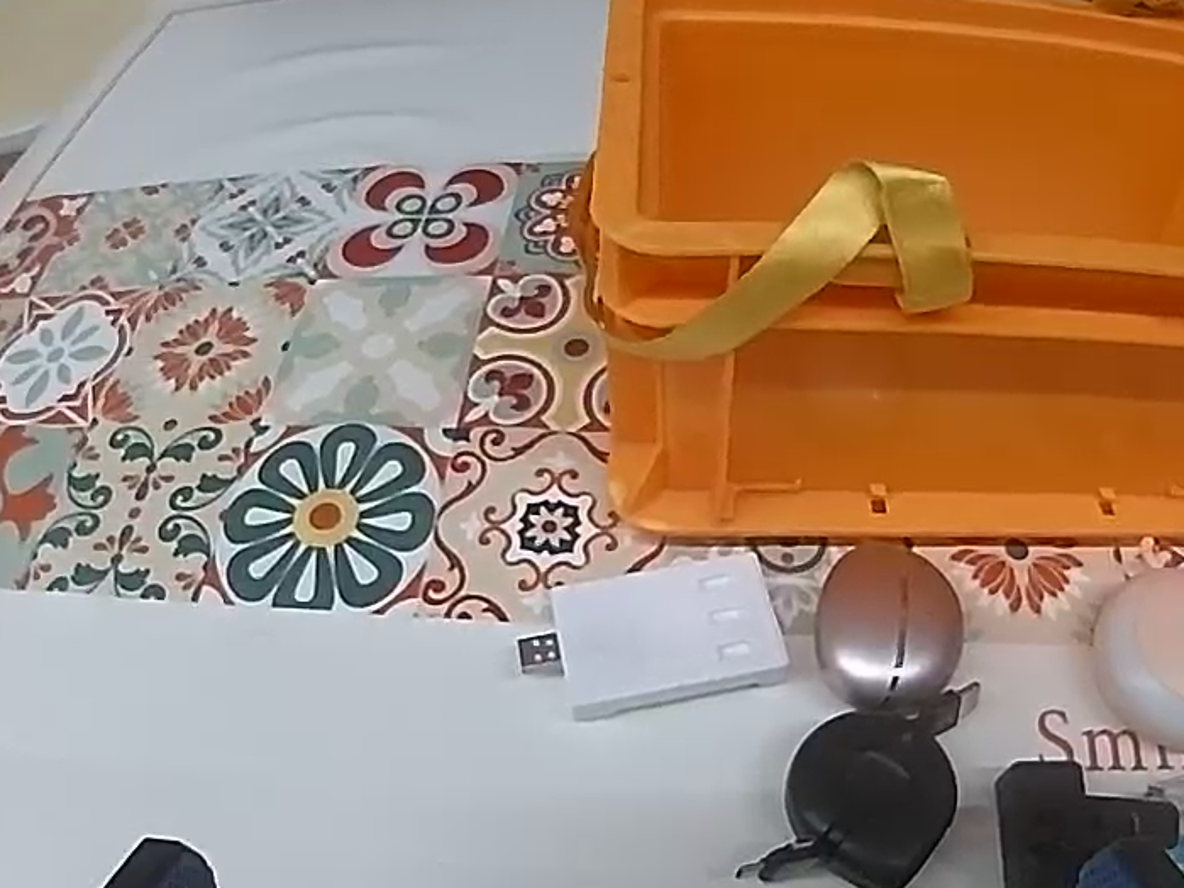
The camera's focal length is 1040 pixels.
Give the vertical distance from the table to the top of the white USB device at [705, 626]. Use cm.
1.6cm
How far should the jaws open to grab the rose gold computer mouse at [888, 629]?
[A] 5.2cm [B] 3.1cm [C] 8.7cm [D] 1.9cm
[A]
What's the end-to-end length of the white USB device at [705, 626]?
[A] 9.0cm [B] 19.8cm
[A]
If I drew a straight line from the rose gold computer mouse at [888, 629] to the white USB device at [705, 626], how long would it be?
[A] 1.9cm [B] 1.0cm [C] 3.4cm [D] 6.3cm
[D]
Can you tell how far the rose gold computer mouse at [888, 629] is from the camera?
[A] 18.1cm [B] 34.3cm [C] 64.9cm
[B]
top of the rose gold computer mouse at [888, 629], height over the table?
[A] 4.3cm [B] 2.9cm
[B]
